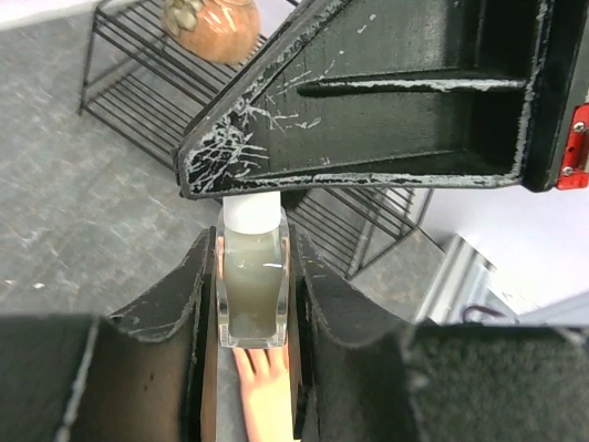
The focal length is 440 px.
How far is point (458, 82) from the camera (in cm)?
9.7
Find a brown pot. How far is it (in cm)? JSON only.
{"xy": [209, 16], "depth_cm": 50.6}
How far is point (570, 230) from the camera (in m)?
0.666
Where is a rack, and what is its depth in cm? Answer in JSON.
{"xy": [148, 93], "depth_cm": 65.6}
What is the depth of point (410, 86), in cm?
9.9
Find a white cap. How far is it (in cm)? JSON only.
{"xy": [249, 213], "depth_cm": 11.8}
